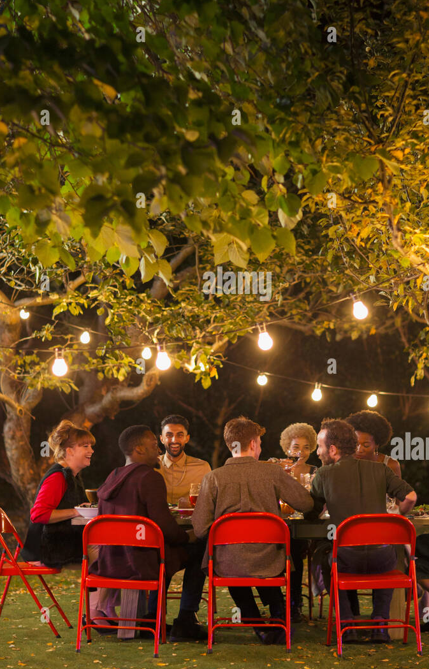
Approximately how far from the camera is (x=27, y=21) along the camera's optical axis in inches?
125

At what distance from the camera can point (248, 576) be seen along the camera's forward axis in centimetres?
550

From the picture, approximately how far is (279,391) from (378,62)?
10949 mm

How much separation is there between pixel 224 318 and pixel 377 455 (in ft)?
8.34

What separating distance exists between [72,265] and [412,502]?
11.4ft

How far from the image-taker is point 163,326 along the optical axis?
29.5 ft

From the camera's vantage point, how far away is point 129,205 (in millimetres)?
2567

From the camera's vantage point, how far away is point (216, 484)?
5.80 meters

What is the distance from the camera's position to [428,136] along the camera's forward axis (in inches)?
215

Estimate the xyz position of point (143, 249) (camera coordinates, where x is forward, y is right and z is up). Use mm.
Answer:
(3017, -250, 302)

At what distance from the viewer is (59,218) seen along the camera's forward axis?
2.86 metres

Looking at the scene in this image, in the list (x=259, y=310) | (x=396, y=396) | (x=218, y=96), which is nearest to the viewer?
(x=218, y=96)

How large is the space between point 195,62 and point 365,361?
1361 centimetres

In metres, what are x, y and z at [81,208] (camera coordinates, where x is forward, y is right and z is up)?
(3.18, -0.49, 0.47)

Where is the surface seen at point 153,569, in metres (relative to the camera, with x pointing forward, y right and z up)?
(5.68, -0.40, -1.55)

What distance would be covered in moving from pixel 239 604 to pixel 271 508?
759 mm

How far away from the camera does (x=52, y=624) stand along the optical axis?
6.28 m

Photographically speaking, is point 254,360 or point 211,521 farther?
point 254,360

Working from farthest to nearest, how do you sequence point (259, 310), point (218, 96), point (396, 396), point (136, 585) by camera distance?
point (396, 396)
point (259, 310)
point (136, 585)
point (218, 96)

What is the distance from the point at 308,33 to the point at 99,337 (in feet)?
32.8

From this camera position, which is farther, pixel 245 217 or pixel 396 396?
pixel 396 396

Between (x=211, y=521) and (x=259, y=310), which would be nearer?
(x=211, y=521)

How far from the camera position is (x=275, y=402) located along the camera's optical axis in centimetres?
1650
